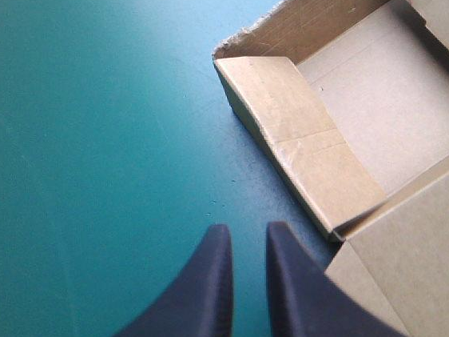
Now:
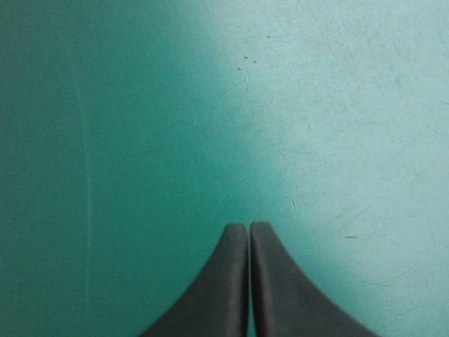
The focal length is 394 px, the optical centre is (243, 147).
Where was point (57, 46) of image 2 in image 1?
[35, 203]
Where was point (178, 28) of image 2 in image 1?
[146, 181]
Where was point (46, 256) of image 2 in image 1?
out of view
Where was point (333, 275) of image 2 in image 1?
out of view
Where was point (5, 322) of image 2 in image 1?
out of view
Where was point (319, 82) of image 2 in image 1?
hidden
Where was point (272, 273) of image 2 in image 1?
on the gripper
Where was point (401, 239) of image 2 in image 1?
out of view
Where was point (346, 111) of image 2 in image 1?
hidden
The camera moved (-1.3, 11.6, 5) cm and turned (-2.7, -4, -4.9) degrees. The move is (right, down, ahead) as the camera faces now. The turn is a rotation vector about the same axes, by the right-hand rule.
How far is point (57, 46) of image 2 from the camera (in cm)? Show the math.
Match in image 1: (35, 203)
Lens distortion: small
With the camera's turn undone = (35, 203) rotated by (2.7, 4, 4.9) degrees = (67, 167)
Shift in y = 167 - 46 = 121 px
Pixels from centre = 167 - 147 = 20 px
Depth = (focal length · move down - pixels from centre · move ahead) / shift = (394 · 11.6 - 20 · 5) / 121 = (4570.4 - 100) / 121 = 4470.4 / 121 = 36.9 cm
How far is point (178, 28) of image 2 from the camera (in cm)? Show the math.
Match in image 1: (146, 181)
Lens distortion: small
With the camera's turn undone = (146, 181) rotated by (2.7, 4, 4.9) degrees = (173, 155)
Shift in y = 155 - 28 = 127 px
Pixels from centre = 155 - 147 = 8 px
Depth = (focal length · move down - pixels from centre · move ahead) / shift = (394 · 11.6 - 8 · 5) / 127 = (4570.4 - 40) / 127 = 4530.4 / 127 = 35.7 cm
